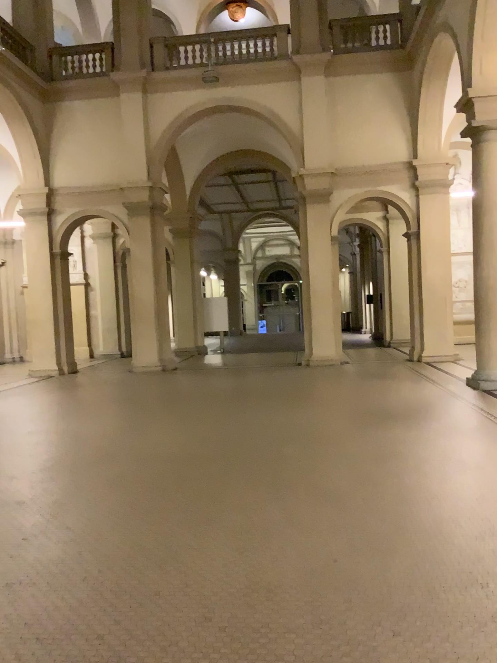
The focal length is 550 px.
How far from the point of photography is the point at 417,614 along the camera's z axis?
2568mm

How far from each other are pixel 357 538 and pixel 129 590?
1.39 metres

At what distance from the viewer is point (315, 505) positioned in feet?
13.0

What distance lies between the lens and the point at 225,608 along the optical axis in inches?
105

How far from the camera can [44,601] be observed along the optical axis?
2.82 m

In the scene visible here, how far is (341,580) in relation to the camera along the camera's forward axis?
2896mm

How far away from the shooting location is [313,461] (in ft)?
16.4

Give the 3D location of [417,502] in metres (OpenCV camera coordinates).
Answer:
(1.21, 1.27, 3.94)

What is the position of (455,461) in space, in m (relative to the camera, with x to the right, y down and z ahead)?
(1.81, 1.19, 4.80)

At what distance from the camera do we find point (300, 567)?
3.06m

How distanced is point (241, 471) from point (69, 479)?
1481 mm

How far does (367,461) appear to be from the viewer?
194 inches

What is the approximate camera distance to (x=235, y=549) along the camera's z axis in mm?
3314

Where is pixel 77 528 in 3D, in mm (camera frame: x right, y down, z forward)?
(-1150, 1382, 3732)
